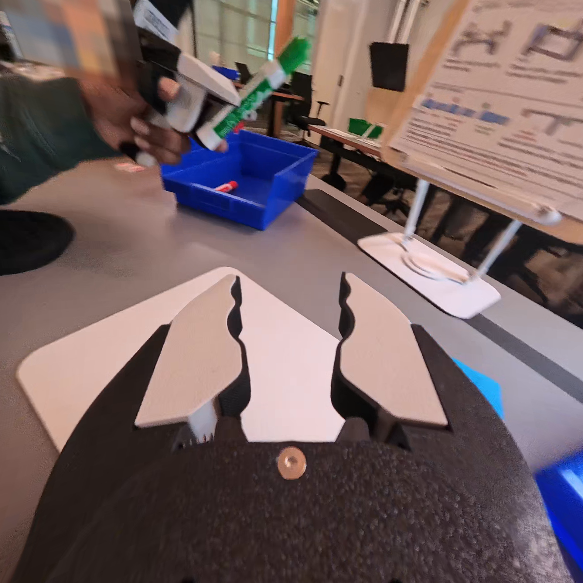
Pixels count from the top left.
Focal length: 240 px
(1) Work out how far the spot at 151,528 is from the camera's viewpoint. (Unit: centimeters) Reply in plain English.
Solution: The spot at 151,528 appears at a camera distance of 4.1 cm.
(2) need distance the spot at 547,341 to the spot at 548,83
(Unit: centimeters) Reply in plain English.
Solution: The actual distance between the spot at 547,341 and the spot at 548,83 is close to 33.1 cm.
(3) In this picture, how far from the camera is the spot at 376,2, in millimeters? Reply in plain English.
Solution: Looking through the camera, the spot at 376,2 is about 3794 mm away.
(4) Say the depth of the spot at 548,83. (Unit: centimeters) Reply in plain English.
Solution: Seen from the camera, the spot at 548,83 lies at a depth of 27.7 cm.
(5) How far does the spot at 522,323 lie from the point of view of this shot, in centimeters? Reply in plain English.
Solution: Relative to the camera, the spot at 522,323 sits at a depth of 37.9 cm.
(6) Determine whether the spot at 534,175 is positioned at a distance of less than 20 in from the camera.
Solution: Yes.
